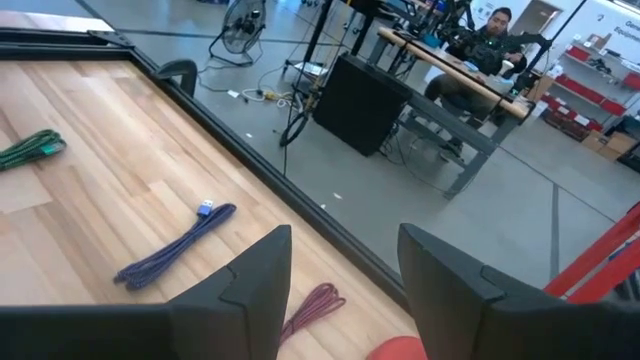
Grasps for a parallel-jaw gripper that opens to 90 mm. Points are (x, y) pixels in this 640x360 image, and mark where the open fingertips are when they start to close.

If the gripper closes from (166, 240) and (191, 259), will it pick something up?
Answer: Yes

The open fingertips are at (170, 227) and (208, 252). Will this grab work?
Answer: Yes

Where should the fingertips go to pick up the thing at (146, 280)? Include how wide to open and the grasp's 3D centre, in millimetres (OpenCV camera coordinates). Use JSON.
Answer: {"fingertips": [[175, 232], [200, 249]], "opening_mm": 38, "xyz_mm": [-155, 70, 390]}

